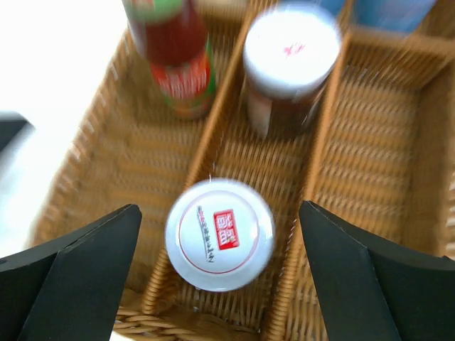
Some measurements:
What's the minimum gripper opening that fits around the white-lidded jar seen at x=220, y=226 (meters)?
0.062 meters, roughly.
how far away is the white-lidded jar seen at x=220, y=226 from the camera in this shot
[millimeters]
Its depth is about 157 millimeters.
